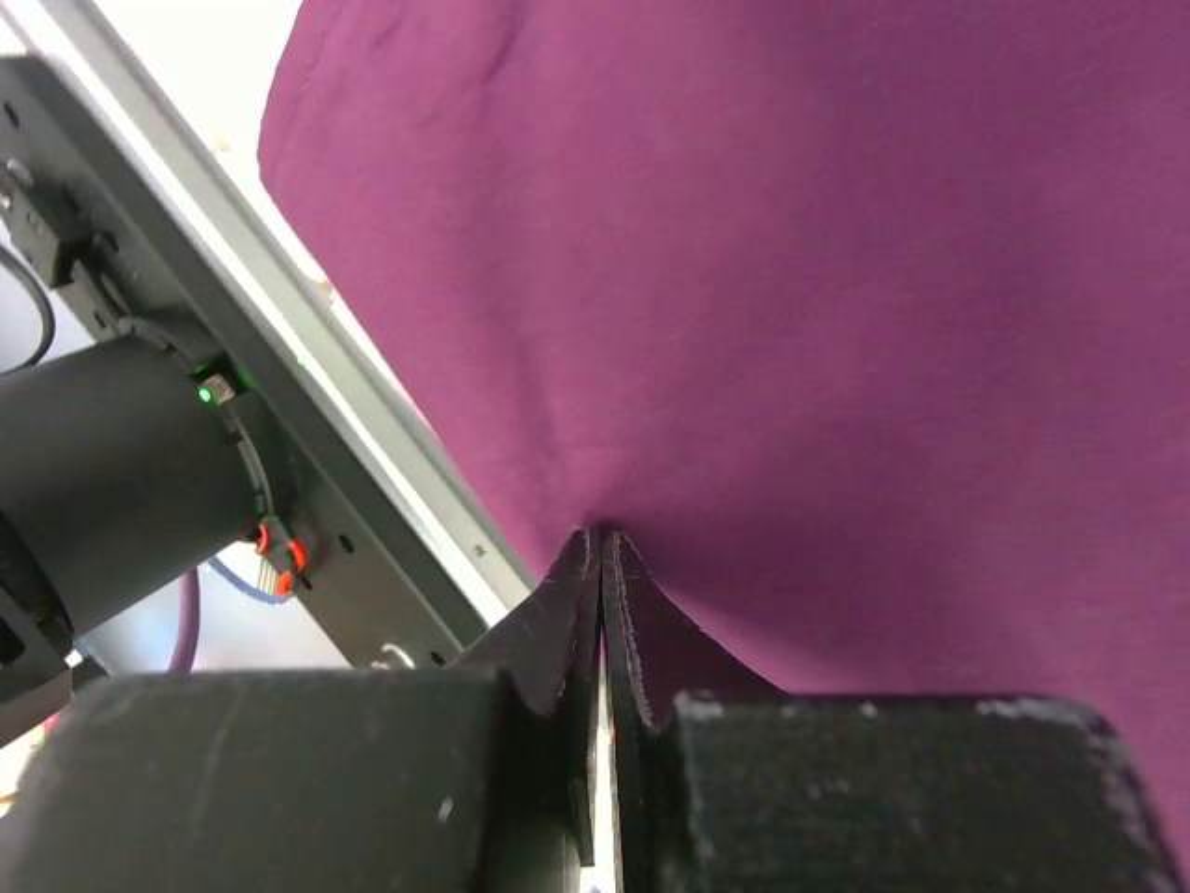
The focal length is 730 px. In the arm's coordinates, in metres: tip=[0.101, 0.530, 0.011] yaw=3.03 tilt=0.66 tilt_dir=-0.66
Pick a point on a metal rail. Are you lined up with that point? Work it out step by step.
Metal rail: pixel (318, 391)
Spot straight below the gripper: (603, 546)
Offset right in the picture ≈ -0.085 m
Offset up in the picture ≈ 0.012 m
Picture right, in the arm's axes = (cos(yaw), sin(yaw)) = (cos(3.03), sin(3.03)) = (-0.994, 0.111)
Picture up, in the arm's axes = (-sin(yaw), cos(yaw)) = (-0.111, -0.994)
Move = offset right · picture right + offset up · picture up = -0.085 · (-0.994, 0.111) + 0.012 · (-0.111, -0.994) = (0.083, -0.021) m
New position = tip + move = (0.101, 0.530) + (0.083, -0.021) = (0.184, 0.509) m
Length of the move = √(0.083² + (-0.021)²) = 0.086 m
Lined up (within 0.02 m)? 0.086 ≥ 0.02, so no
